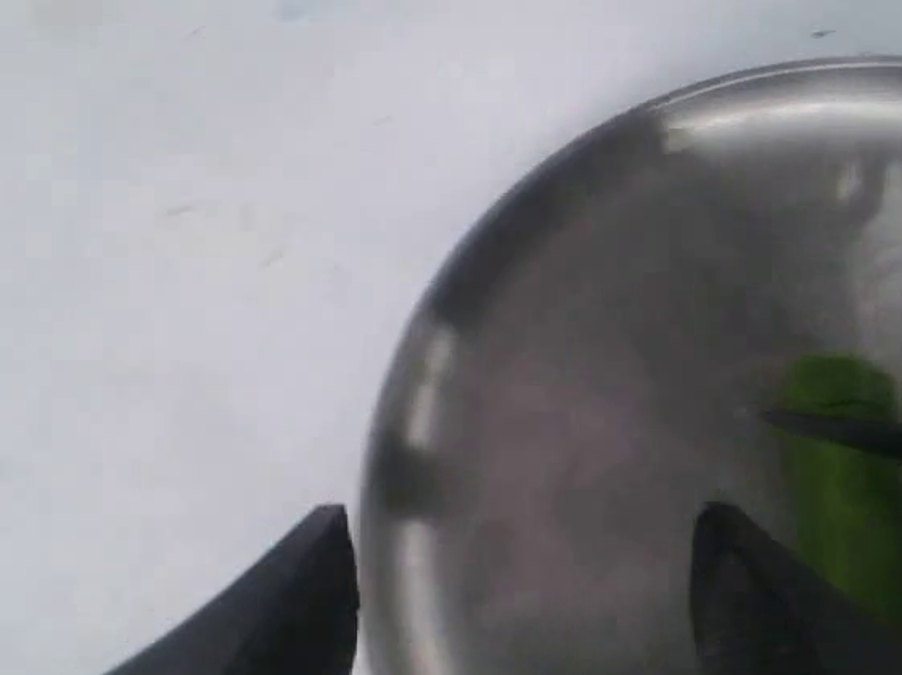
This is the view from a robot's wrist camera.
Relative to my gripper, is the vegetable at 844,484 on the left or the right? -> right
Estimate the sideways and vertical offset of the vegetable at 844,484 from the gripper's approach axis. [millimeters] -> right: 76 mm / down: 23 mm
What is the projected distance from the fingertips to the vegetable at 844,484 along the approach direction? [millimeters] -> about 63 mm
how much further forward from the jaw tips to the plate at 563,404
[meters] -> about 0.087 m
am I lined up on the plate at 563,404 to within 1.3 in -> yes
